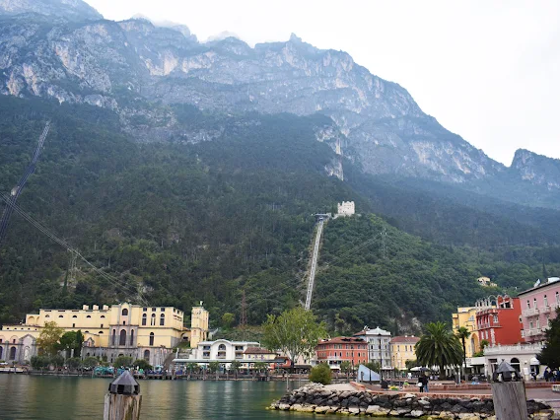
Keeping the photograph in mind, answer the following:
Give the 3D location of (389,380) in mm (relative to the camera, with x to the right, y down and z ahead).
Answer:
(13796, 21351, 67765)

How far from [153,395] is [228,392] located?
9.28 metres

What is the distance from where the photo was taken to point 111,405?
29.0 ft

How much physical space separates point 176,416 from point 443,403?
1544cm

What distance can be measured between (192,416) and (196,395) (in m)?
18.7

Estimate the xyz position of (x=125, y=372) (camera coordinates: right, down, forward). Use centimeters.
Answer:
(-263, 276, 912)

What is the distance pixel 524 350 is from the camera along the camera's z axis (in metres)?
46.5

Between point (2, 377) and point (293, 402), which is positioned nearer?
point (293, 402)

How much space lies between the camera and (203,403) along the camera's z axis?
1621 inches

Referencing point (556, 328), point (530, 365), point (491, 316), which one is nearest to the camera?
point (556, 328)

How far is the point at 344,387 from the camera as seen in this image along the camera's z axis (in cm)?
4489

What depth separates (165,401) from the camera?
138 ft

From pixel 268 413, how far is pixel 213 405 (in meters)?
6.27

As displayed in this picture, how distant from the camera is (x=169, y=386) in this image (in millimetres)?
63951

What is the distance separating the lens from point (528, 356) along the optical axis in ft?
151

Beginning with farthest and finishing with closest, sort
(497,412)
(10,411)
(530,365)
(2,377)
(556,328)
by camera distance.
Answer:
1. (2,377)
2. (530,365)
3. (556,328)
4. (10,411)
5. (497,412)

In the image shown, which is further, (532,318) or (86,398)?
(532,318)

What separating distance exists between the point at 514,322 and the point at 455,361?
10681 millimetres

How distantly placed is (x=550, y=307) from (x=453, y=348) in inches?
359

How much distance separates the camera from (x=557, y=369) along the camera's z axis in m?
39.5

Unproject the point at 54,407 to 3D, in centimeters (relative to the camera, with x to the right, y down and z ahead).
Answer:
(-1461, 1281, 3468)

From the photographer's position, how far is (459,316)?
7919 centimetres

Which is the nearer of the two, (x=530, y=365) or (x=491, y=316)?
(x=530, y=365)
